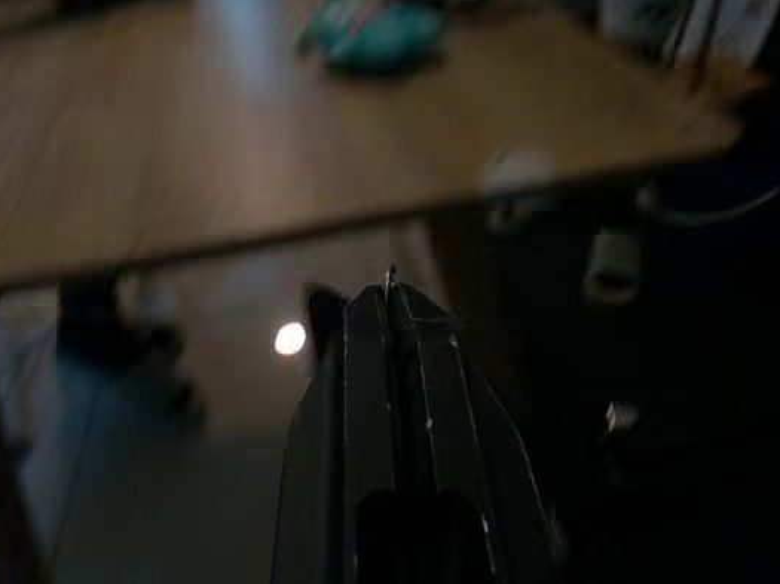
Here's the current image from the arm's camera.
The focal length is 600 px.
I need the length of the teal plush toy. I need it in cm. 10.5 cm.
